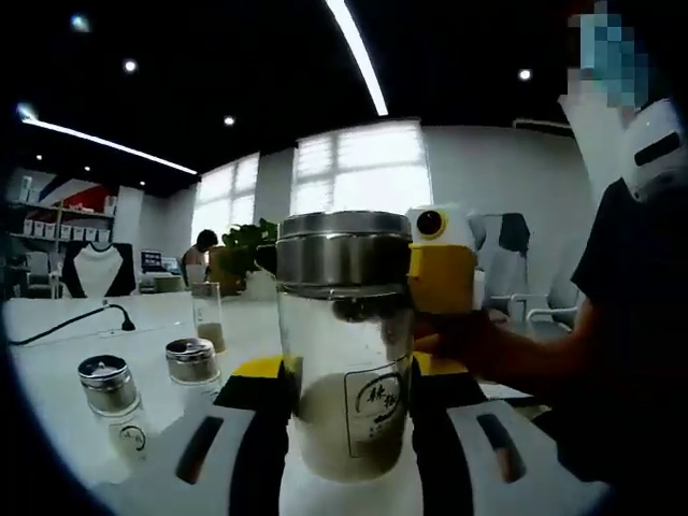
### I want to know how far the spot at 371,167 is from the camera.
2.56m

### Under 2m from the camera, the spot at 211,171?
no

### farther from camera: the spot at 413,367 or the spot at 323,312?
the spot at 413,367

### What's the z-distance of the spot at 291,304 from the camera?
0.08m

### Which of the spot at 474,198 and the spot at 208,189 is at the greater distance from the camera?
the spot at 208,189

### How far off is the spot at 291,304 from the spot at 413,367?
0.06m

